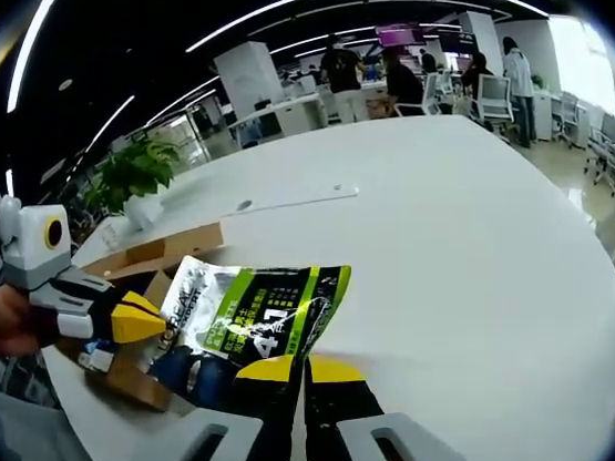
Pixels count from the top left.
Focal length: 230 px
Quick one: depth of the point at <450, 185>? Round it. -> ~36 cm
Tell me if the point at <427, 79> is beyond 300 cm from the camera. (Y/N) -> N
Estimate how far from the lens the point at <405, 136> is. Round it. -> ~61 cm
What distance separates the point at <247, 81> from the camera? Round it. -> ~439 cm
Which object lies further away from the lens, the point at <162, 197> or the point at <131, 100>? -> the point at <131, 100>
